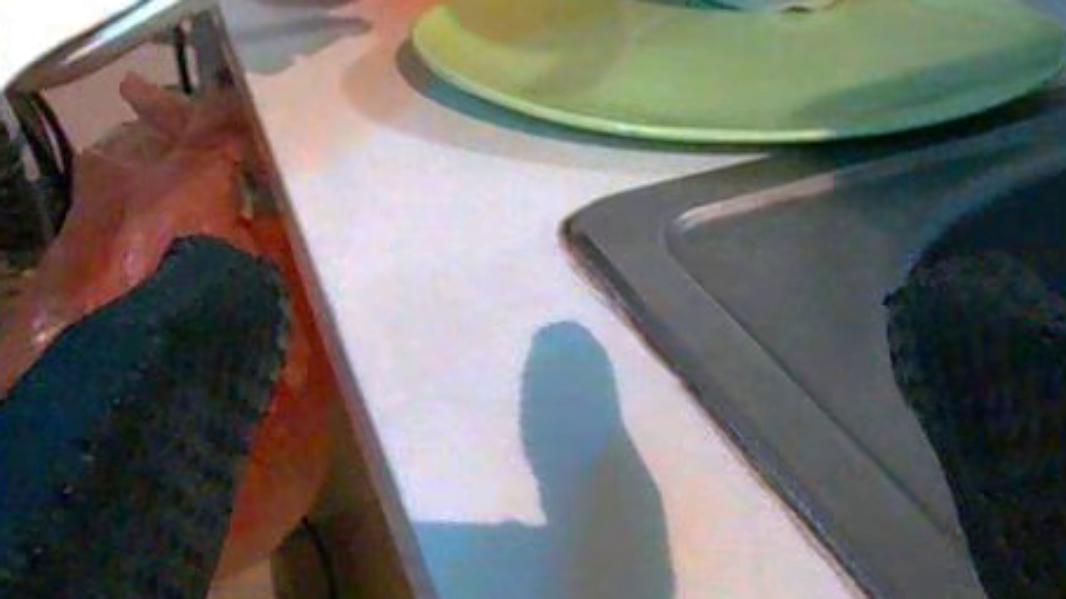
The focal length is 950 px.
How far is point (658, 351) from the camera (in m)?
0.214
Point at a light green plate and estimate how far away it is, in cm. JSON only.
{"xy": [588, 36], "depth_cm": 36.0}
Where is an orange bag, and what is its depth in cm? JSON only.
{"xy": [165, 177], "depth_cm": 47.1}
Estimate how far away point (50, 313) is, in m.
0.464
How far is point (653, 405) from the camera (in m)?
0.197
